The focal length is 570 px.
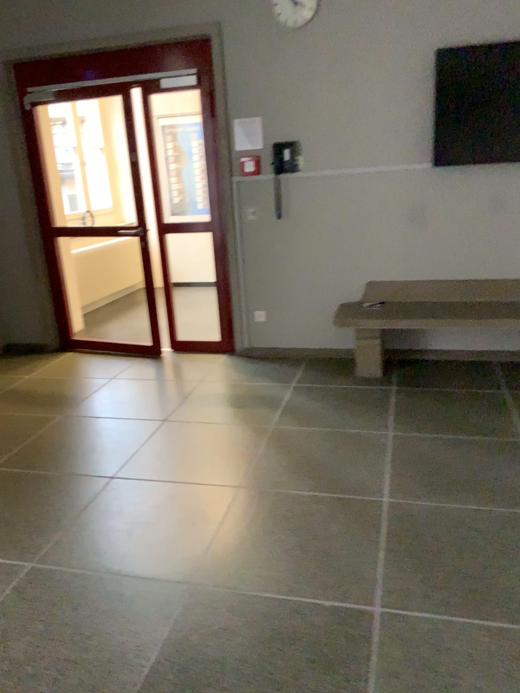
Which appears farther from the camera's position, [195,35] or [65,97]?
[65,97]

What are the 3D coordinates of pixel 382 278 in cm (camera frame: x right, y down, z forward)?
(92, -45, 427)

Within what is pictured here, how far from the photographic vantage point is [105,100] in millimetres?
4523

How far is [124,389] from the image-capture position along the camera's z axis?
13.4ft

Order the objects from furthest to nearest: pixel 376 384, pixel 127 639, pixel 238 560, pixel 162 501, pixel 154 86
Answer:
pixel 154 86 → pixel 376 384 → pixel 162 501 → pixel 238 560 → pixel 127 639

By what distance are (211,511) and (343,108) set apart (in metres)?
2.89

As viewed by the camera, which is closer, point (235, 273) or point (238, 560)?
point (238, 560)

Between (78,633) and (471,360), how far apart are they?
10.5 feet

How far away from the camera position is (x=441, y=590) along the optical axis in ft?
6.61

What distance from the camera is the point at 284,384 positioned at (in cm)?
403

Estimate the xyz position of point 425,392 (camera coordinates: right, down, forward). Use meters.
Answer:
(1.08, 0.35, 3.73)

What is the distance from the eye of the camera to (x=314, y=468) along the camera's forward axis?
2893 millimetres

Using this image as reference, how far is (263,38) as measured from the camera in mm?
3990

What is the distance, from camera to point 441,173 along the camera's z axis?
3967mm

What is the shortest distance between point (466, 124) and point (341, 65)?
3.07 ft

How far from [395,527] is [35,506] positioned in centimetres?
166

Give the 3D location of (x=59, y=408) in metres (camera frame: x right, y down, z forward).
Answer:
(-1.33, 0.47, 3.82)

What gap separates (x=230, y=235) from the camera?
4.47 meters

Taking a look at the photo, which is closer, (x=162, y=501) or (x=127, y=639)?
(x=127, y=639)

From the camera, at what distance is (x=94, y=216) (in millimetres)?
4906

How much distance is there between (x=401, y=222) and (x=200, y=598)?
9.83ft

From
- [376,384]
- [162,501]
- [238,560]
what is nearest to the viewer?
[238,560]

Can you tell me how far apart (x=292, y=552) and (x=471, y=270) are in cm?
266
